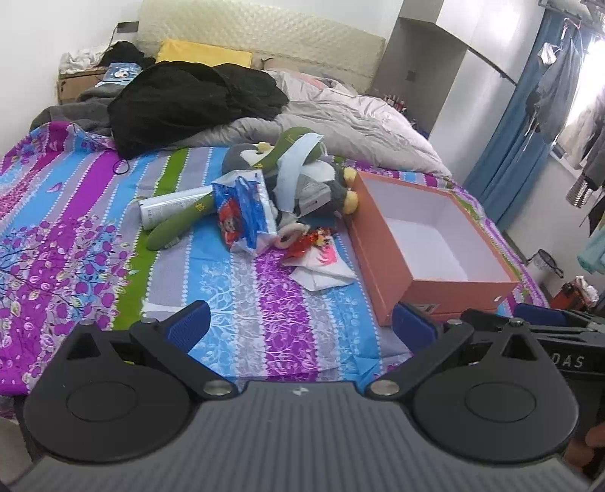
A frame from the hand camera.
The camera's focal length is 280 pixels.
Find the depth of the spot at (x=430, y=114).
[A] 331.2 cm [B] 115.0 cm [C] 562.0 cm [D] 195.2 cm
[D]
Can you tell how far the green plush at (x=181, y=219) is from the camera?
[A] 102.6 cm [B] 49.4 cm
[B]
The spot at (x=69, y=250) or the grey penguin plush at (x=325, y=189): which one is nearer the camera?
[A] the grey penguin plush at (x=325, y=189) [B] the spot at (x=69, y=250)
[B]
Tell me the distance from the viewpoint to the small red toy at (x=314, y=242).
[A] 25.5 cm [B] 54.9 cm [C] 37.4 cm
[B]
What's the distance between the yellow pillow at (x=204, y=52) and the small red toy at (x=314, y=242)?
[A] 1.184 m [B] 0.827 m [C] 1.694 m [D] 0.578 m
[C]
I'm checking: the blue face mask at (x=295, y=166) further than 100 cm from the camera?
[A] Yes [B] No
[B]
